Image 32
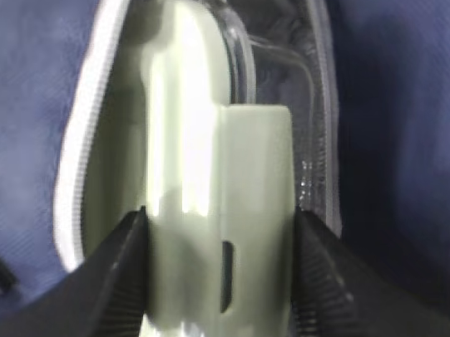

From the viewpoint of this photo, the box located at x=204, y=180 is 0.098 metres away.
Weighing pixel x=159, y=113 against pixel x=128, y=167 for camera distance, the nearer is pixel x=159, y=113.
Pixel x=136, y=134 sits 0.126 metres from the camera.
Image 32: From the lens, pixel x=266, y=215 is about 0.102 metres away.
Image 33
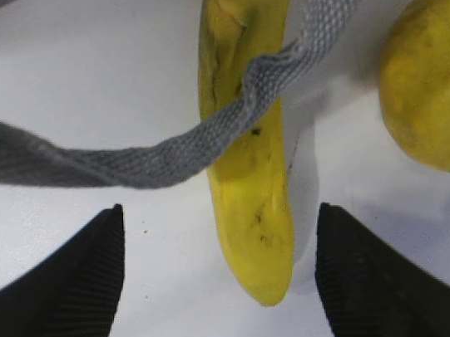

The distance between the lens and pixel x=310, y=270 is 0.214 metres.
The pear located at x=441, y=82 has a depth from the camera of 0.139 metres.
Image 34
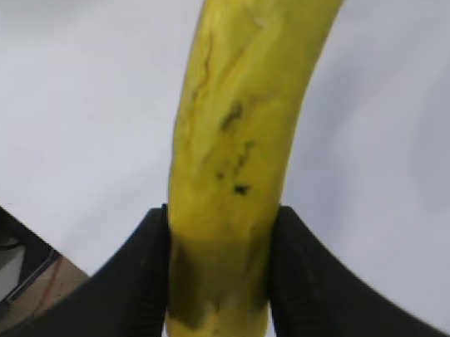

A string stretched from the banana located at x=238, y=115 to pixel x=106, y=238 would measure 0.259 metres.
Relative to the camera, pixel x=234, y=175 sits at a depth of 0.095 metres.
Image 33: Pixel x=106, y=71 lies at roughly 0.194 metres from the camera.
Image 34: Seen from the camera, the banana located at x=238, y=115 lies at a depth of 0.090 metres.
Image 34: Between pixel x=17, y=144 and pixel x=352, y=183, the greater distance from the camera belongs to pixel x=352, y=183.
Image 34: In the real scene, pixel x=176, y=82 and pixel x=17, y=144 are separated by 0.125 metres, point to point.
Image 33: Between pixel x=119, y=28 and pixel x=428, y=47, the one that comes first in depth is pixel x=428, y=47.
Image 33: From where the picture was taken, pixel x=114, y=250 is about 0.108 metres away.
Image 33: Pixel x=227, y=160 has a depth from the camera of 0.159 metres.
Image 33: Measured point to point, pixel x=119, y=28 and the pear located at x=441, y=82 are 0.138 metres apart.
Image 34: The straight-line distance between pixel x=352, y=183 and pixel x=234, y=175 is 0.278 metres.
